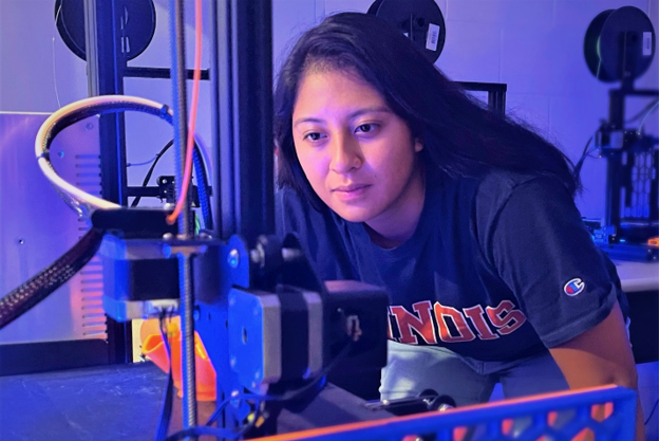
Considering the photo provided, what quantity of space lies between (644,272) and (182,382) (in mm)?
1339

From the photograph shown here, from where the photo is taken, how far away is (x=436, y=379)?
3.96 feet

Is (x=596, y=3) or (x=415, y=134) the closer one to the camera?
(x=415, y=134)

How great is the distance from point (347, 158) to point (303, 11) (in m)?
1.59

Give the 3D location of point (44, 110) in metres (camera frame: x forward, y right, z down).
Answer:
(2.06, -0.97, -0.37)

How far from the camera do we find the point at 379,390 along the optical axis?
133 cm

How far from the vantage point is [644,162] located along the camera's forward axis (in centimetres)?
186

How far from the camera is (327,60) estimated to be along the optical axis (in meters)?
0.94

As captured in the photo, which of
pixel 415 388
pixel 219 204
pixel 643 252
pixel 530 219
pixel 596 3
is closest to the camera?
pixel 219 204

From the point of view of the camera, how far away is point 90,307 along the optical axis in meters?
0.74

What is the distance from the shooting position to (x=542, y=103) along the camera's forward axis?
2643 mm

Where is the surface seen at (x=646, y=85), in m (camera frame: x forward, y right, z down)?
(2.07, 1.08, -0.46)

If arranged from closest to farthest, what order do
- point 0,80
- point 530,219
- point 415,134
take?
point 530,219 < point 415,134 < point 0,80

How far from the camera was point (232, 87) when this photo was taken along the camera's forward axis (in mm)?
444

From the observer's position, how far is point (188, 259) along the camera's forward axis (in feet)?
1.38

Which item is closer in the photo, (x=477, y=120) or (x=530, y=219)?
(x=530, y=219)

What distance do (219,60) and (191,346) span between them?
21cm

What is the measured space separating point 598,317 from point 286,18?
1801mm

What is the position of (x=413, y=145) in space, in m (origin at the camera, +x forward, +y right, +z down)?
(1.01, 0.14, -0.12)

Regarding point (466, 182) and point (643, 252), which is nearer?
point (466, 182)

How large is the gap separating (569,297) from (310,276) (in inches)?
20.6

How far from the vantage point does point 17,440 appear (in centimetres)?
51

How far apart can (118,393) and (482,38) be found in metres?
2.30
